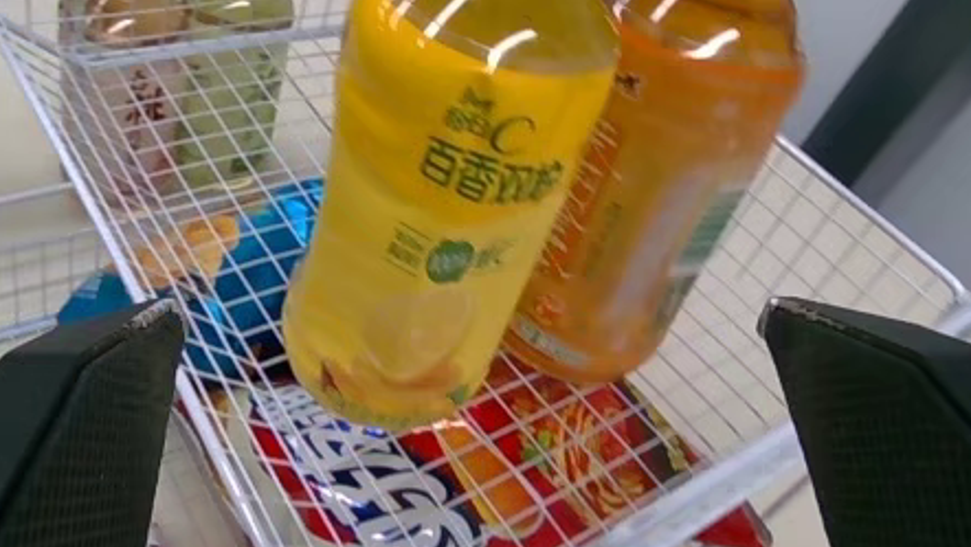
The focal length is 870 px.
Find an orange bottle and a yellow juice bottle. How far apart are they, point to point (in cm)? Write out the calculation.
Orange bottle: at (710, 71), depth: about 21.6 cm
Yellow juice bottle: at (477, 64), depth: about 17.6 cm
Difference across the image: about 6.1 cm
Depth difference = 21.6 - 17.6 = 4.0 cm
Total distance = sqrt(difference across the image^2 + depth difference^2) = sqrt(6.1^2 + 4.0^2) = 7.3 cm
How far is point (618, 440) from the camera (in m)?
0.349
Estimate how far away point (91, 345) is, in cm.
7.8
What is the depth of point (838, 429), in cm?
8.8
